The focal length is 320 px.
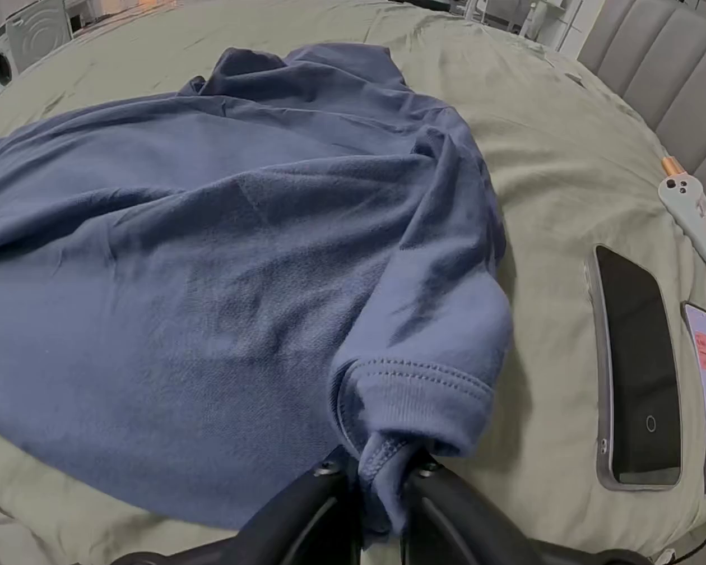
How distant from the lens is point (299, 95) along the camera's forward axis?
316mm

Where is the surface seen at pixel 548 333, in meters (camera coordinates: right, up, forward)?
(0.129, -0.032, 0.181)

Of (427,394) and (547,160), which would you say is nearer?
(427,394)

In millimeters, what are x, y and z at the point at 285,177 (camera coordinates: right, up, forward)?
(-45, 70, 203)

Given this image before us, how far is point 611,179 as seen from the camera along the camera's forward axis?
0.30 meters

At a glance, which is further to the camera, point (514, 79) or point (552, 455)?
point (514, 79)

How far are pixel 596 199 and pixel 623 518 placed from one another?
30.6 centimetres

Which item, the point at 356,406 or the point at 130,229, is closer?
the point at 356,406

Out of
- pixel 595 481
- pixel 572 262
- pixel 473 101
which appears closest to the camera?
pixel 595 481

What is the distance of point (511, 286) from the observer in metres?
0.20

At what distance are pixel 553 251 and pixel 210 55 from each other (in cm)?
81.9

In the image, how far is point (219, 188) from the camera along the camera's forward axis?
196 millimetres

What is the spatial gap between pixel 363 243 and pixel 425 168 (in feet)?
0.26

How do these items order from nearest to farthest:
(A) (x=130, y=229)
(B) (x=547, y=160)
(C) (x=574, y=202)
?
(A) (x=130, y=229) < (C) (x=574, y=202) < (B) (x=547, y=160)

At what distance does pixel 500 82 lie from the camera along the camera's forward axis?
18.73 inches

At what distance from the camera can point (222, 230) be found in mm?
198

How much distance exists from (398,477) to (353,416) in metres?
0.03

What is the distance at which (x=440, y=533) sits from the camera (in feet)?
0.18

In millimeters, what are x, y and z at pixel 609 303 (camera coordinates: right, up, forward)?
(193, -11, 187)

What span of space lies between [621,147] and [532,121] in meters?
0.19

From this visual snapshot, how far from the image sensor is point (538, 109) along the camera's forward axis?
1.348 feet

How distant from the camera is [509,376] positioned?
168mm
